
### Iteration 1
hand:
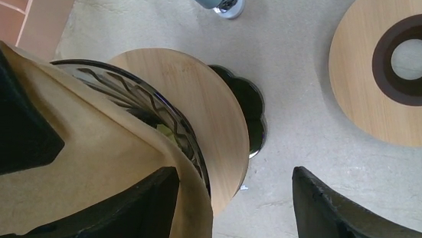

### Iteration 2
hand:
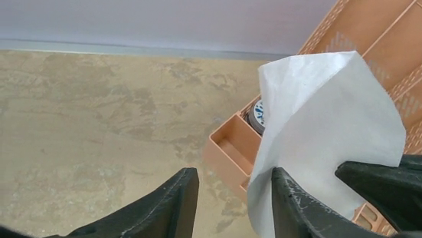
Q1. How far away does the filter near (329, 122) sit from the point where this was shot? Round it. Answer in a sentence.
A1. The filter near (329, 122) lies at roughly 0.14 m from the camera.

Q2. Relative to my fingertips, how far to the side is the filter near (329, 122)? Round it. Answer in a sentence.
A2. The lateral offset of the filter near (329, 122) from the gripper fingertips is 0.05 m to the right.

